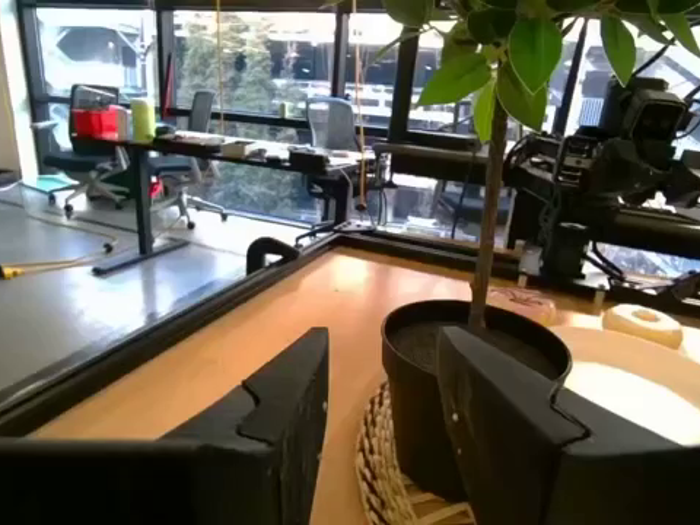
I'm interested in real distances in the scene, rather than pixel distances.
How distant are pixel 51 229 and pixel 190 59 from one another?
1.766 meters

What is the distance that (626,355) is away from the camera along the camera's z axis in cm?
49.6

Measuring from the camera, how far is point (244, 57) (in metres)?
3.690

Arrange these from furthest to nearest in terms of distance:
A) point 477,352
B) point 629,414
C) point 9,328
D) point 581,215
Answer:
point 9,328, point 581,215, point 629,414, point 477,352

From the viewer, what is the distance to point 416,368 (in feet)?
0.896

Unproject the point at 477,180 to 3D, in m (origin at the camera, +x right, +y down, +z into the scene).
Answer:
(0.303, -0.196, 1.130)

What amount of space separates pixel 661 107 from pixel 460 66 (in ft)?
1.363

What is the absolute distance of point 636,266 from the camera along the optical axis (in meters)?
0.786

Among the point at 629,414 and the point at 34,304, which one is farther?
the point at 34,304

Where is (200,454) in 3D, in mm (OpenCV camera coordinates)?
(-11, 14, 34)

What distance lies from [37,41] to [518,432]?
18.976ft

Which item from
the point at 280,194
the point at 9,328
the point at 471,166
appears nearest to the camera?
the point at 471,166

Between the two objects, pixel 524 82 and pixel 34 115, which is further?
pixel 34 115

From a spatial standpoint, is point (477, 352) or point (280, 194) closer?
point (477, 352)

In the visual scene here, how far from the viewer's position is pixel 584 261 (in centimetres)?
70.4

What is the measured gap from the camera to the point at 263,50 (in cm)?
361.2

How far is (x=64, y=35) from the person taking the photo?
435.4cm

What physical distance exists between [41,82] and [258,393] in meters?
5.736

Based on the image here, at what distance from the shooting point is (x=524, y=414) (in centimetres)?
6.5

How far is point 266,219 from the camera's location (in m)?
3.939

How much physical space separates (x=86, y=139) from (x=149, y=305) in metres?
1.039

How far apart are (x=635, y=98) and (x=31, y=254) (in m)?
3.549

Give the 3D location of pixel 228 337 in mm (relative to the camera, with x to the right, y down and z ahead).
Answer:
(-129, 79, 496)
